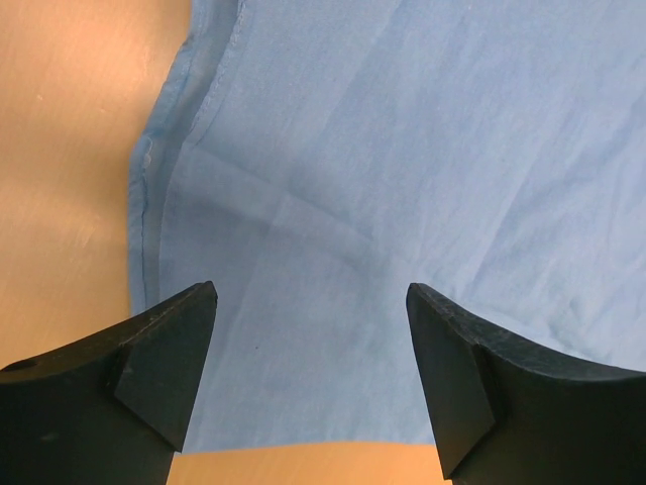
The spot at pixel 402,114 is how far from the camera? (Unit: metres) 0.191 m
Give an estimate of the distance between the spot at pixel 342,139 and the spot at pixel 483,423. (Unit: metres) 0.138 m
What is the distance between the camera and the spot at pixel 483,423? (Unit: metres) 0.078 m
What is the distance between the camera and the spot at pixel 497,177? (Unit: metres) 0.220 m
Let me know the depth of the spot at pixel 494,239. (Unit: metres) 0.230 m
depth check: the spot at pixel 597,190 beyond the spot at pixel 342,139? yes
